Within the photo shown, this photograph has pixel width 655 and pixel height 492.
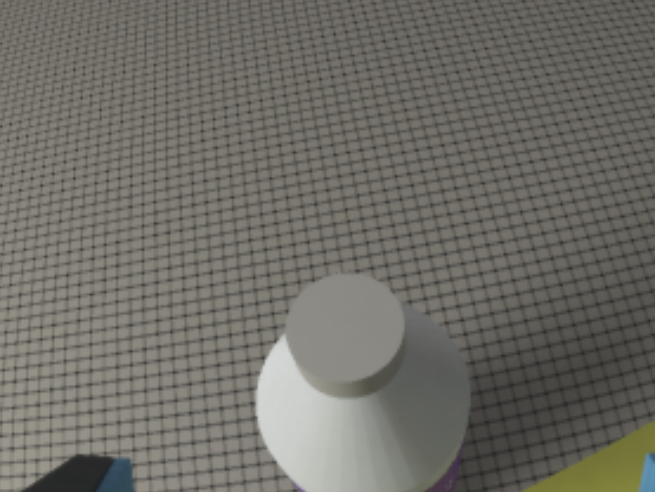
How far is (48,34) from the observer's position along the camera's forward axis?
0.533 metres

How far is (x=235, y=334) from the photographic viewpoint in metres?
0.382

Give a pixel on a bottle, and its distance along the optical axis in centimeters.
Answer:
(377,426), 19.7 centimeters

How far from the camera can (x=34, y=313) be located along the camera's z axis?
15.91 inches

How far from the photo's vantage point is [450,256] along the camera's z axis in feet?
1.278

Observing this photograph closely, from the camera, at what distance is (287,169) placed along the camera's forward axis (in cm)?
43.3

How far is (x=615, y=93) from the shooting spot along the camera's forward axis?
1.414 ft

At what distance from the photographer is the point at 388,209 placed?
0.410 meters
